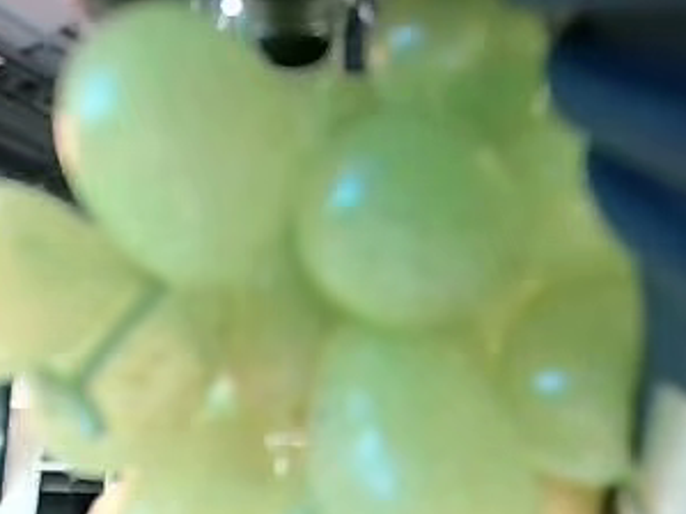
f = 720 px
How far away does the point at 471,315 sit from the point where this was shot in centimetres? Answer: 7.1 cm
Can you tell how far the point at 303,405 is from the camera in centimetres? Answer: 7.8 cm
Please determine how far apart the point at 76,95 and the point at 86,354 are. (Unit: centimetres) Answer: 2.4 cm
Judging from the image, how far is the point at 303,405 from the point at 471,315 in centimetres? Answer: 2.1 cm
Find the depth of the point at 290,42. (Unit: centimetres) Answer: 7.7 cm
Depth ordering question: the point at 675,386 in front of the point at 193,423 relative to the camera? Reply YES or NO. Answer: YES
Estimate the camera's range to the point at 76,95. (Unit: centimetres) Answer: 7.0 cm
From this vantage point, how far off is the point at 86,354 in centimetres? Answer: 7.1 cm
